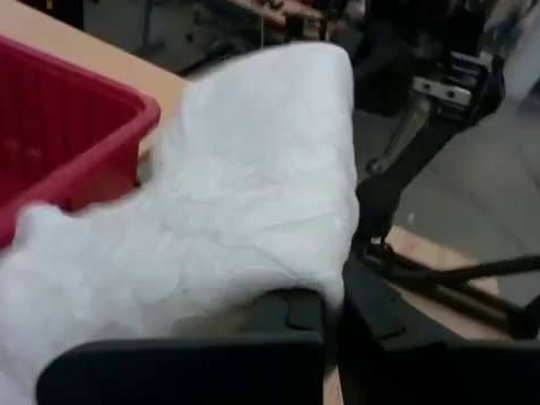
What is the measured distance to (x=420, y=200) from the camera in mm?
2607

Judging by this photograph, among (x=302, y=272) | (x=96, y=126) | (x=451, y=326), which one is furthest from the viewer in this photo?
(x=451, y=326)

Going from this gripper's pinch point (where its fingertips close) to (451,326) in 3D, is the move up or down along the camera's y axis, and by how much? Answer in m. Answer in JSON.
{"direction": "down", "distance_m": 0.210}

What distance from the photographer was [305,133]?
12.9 centimetres

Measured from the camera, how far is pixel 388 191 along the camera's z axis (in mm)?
600

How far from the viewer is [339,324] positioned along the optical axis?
0.288 ft

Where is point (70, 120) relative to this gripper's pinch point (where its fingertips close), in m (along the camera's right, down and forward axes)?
(-0.262, -0.119, 0.357)

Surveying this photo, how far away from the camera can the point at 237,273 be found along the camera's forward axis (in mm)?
90

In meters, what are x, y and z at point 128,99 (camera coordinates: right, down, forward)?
(-0.157, -0.115, 0.422)

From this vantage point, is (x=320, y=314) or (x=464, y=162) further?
(x=464, y=162)

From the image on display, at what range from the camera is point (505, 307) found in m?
0.687

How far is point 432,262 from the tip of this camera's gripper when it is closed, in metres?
0.723

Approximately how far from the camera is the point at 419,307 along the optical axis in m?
0.655

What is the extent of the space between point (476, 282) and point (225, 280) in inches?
31.51

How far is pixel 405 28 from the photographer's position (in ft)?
1.004

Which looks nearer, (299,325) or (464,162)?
(299,325)

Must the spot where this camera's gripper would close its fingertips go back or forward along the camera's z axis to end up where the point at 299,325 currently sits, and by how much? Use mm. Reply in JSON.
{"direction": "back", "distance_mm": 45}

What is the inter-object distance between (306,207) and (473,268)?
2.165 ft

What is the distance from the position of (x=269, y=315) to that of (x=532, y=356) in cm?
4.4

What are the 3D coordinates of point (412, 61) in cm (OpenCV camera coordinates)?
(11.7, -11.6, 29.0)

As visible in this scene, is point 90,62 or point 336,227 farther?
point 90,62

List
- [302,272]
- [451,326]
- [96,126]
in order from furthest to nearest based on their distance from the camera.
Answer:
[451,326] > [96,126] > [302,272]

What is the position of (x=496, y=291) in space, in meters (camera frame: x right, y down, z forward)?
(0.482, 0.190, 0.728)

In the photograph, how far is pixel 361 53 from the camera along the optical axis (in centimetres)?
29.2

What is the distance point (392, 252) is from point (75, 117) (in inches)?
22.41

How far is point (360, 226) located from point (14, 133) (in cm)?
52.7

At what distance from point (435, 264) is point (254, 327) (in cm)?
77.8
